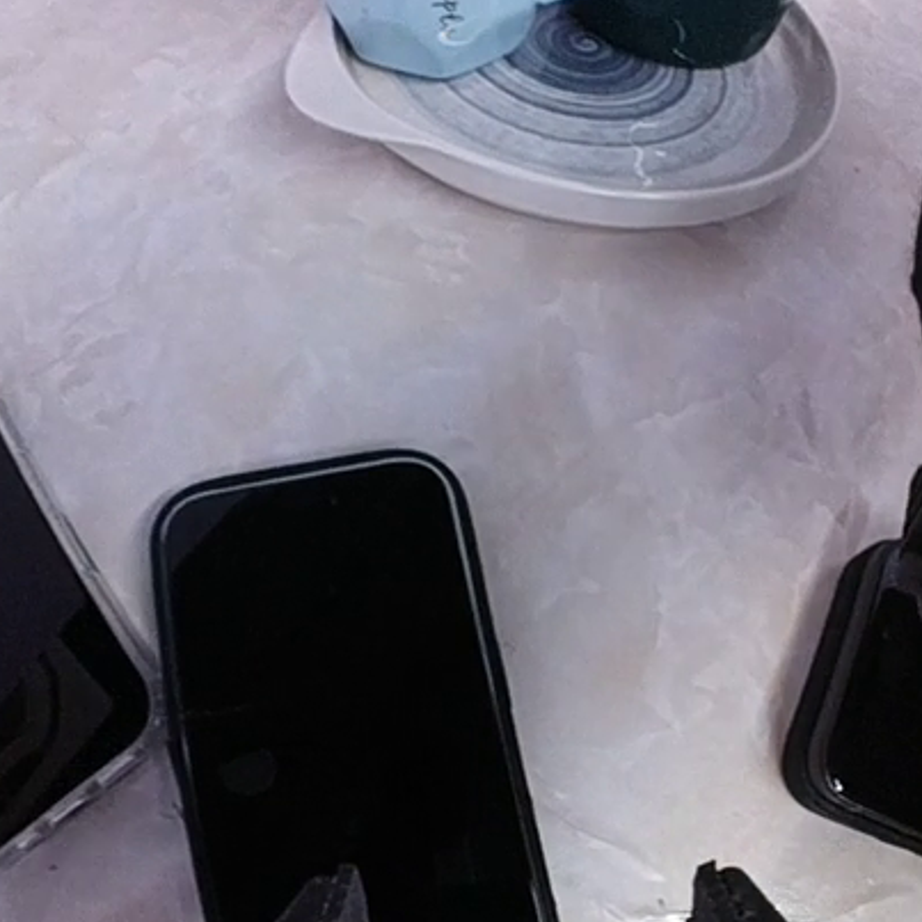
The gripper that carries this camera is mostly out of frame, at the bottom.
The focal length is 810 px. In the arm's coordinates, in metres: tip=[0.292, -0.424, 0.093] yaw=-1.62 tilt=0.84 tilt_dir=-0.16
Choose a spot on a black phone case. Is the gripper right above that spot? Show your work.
Black phone case: at (369, 456)
Spot straight below the gripper: (485, 874)
Gap right in the picture ~ -0.027 m
Gap up in the picture ~ 0.096 m
Picture right, in the arm's axes = (cos(yaw), sin(yaw)) = (cos(-1.62), sin(-1.62)) = (-0.049, -0.999)
Picture up, in the arm's axes = (-sin(yaw), cos(yaw)) = (0.999, -0.049)
Move = gap right * picture right + gap up * picture up = -0.027 * (-0.049, -0.999) + 0.096 * (0.999, -0.049) = (0.097, 0.022) m
Target = tip + move = (0.292, -0.424) + (0.097, 0.022) = (0.389, -0.402) m
Distance to move = sqrt(0.097**2 + 0.022**2) = 0.099 m
Lined up (within 0.02 m)? 0.099 >= 0.02, so no
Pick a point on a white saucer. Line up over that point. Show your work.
White saucer: at (573, 131)
Spot straight below the gripper: (485, 874)
Gap right in the picture ~ 0.029 m
Gap up in the picture ~ 0.213 m
Picture right, in the arm's axes = (cos(yaw), sin(yaw)) = (cos(-1.62), sin(-1.62)) = (-0.049, -0.999)
Picture up, in the arm's axes = (-sin(yaw), cos(yaw)) = (0.999, -0.049)
Move = gap right * picture right + gap up * picture up = 0.029 * (-0.049, -0.999) + 0.213 * (0.999, -0.049) = (0.211, -0.039) m
Target = tip + move = (0.292, -0.424) + (0.211, -0.039) = (0.503, -0.463) m
Distance to move = sqrt(0.211**2 + (-0.039)**2) = 0.215 m
Already lined up (within 0.02 m)? 0.215 >= 0.02, so no
